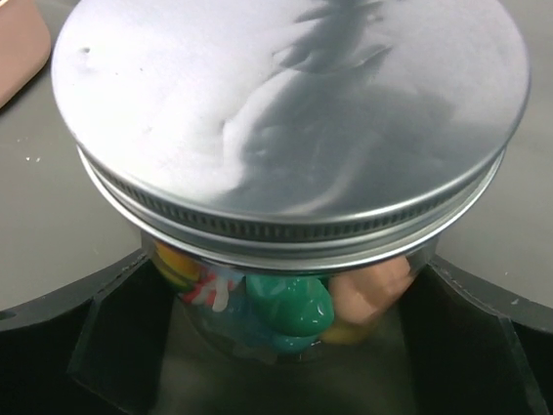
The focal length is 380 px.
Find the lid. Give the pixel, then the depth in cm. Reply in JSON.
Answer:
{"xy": [287, 100], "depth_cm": 6.4}

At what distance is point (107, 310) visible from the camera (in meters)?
0.09

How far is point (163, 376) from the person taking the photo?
123 millimetres

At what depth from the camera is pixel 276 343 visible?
0.321 feet

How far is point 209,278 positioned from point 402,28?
63mm

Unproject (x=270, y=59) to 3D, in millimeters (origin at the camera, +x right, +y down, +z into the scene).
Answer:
(-1, -27, 68)

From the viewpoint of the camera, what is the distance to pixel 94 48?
70mm

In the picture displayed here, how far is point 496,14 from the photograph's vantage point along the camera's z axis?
0.07m

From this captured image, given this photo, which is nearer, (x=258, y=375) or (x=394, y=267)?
(x=394, y=267)

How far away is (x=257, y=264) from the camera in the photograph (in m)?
0.07

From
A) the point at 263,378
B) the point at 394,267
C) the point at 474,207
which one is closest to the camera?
the point at 394,267

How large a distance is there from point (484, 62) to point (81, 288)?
10.1 cm

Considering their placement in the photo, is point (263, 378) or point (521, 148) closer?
point (263, 378)

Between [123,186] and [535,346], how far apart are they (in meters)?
0.07

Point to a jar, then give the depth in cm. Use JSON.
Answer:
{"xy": [191, 295], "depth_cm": 9.3}

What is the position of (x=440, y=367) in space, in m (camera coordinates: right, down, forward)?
(0.044, 0.043, 0.102)

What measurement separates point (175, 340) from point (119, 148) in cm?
8.7

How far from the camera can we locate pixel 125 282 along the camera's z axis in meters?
0.10

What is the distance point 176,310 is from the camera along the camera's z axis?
0.13m
